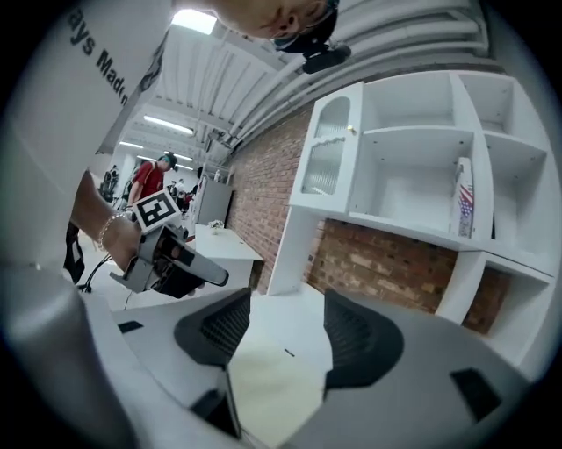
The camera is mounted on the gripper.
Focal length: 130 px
- measured depth of the surface at (x=284, y=131): 4.6 ft.
- range to the surface at (x=229, y=136): 7.4 ft.
- spatial distance the surface at (x=173, y=247) to the surface at (x=387, y=249): 2.4 ft.
- the surface at (x=173, y=247) depth estimate: 0.5 ft.
- the surface at (x=218, y=238)–the surface at (x=229, y=136) distance: 6.9 ft.
- distance from camera to the surface at (x=218, y=238): 4.7 ft.
- lens-to-surface at (x=196, y=181) distance: 17.4 ft.
- camera depth of the surface at (x=387, y=249): 1.7 ft.
